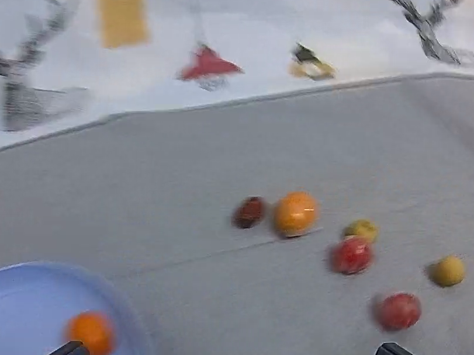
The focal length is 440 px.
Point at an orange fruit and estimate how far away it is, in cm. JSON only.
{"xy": [91, 332], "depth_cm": 29.8}
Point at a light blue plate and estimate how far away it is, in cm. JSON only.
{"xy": [3, 302], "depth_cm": 32.8}
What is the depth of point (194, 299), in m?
0.35
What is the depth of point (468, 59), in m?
0.60
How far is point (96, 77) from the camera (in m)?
0.52
